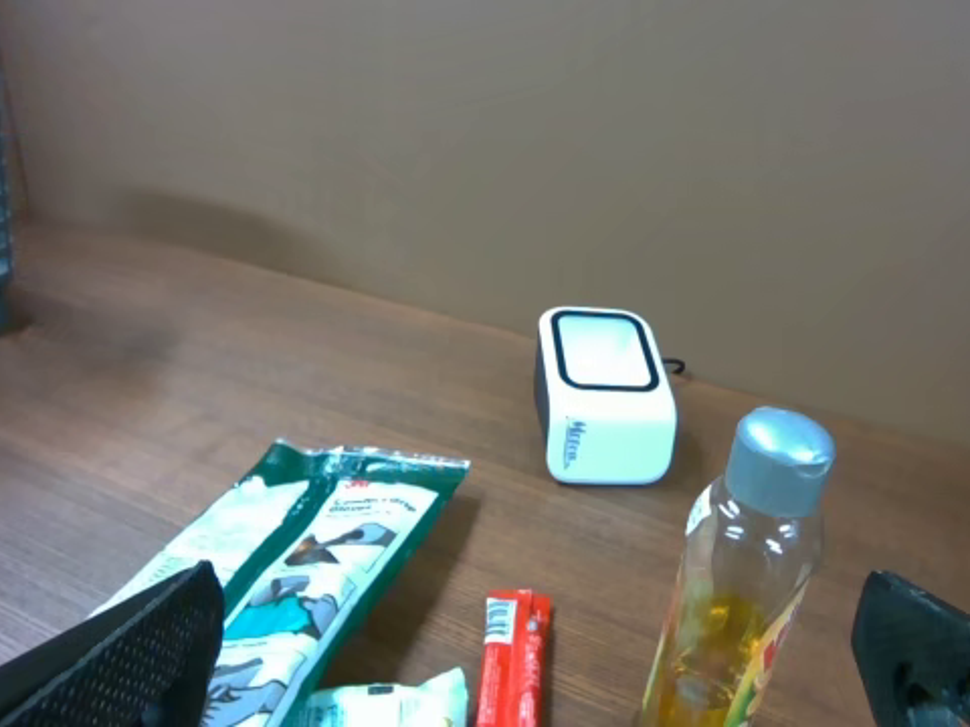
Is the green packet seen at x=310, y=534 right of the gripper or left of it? Left.
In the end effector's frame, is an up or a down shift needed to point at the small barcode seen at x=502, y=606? Down.
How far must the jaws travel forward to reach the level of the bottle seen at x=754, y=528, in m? ~0.097 m.
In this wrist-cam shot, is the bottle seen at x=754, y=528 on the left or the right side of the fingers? Right.
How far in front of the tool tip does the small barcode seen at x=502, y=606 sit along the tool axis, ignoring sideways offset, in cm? ~17.7 cm.
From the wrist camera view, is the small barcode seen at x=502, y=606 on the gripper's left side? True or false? True.
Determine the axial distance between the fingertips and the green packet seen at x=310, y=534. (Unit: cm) ~20.2 cm.
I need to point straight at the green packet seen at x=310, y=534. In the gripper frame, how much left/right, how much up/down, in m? Left by 0.122 m, down by 0.154 m.
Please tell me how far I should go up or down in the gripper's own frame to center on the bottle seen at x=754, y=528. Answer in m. Down by 0.064 m.
